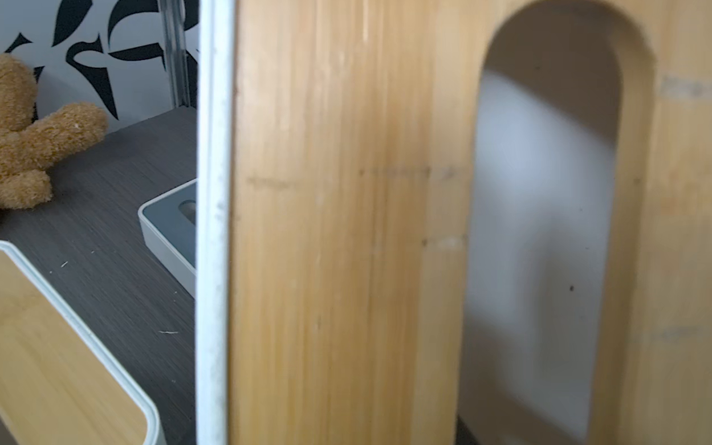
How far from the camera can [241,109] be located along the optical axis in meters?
0.059

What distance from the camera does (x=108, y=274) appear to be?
51.7cm

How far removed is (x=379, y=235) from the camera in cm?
6.1

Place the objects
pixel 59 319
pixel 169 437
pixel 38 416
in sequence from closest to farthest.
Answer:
pixel 38 416 → pixel 59 319 → pixel 169 437

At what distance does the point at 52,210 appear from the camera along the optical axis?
569 mm

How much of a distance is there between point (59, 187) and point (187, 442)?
0.708 m

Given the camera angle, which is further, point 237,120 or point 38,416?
point 38,416

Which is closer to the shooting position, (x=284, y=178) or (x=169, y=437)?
(x=284, y=178)

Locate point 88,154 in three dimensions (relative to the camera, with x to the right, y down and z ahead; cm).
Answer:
(-49.4, -11.7, 66.6)

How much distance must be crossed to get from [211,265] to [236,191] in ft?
0.039

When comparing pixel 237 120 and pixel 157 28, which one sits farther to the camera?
pixel 157 28

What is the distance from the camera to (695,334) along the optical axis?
0.072m

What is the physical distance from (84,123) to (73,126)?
0.016 metres

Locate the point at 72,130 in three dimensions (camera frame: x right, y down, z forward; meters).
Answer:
(-0.455, -0.137, 0.575)

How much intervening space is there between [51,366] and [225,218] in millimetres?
205

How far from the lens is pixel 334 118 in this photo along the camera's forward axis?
0.060m

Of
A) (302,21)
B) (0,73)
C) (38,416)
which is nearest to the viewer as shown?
(302,21)

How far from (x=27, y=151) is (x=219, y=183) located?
0.697 meters

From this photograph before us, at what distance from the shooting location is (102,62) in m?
0.703

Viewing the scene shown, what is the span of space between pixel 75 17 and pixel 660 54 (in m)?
0.846

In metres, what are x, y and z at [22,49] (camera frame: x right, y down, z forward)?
(-0.563, -0.272, 0.591)

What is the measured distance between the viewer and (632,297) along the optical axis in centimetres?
7.0

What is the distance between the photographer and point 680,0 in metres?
0.064
